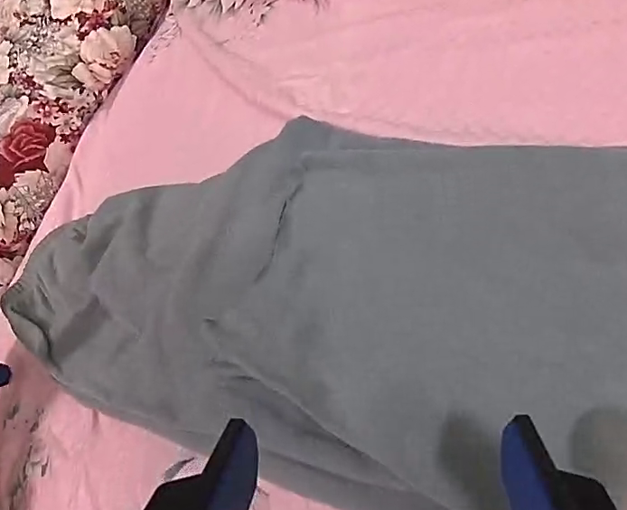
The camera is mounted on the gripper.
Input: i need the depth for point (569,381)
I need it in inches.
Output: about 7 in
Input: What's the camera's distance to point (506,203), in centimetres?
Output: about 21 cm
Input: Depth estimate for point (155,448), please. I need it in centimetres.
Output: about 27 cm
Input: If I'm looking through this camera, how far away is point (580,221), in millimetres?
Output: about 191 mm
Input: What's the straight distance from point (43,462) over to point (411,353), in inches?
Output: about 10 in
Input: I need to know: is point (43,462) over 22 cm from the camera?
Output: yes
